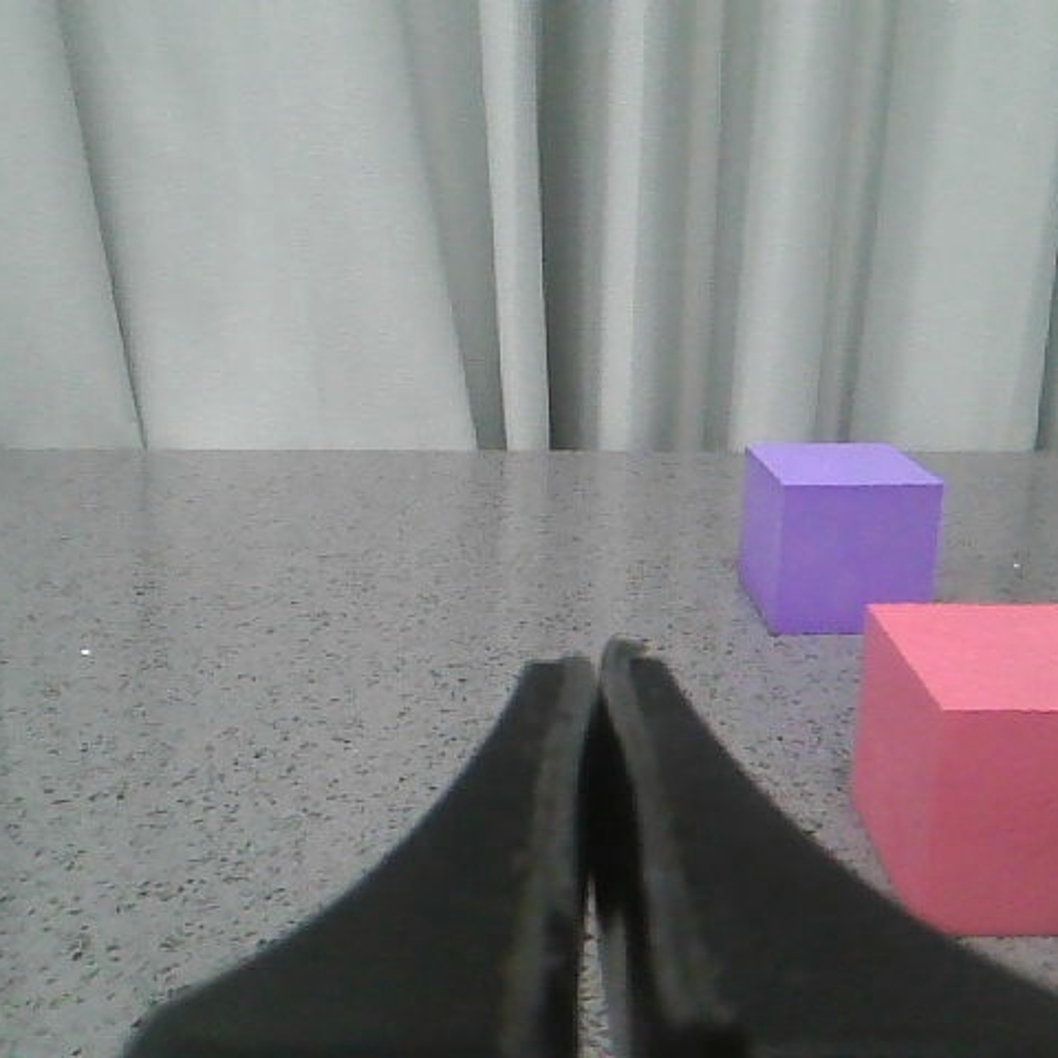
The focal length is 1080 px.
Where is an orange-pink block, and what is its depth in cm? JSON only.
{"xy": [1028, 754], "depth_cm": 23.9}
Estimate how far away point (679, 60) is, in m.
0.623
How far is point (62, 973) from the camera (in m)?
0.237
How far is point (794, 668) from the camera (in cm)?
38.3
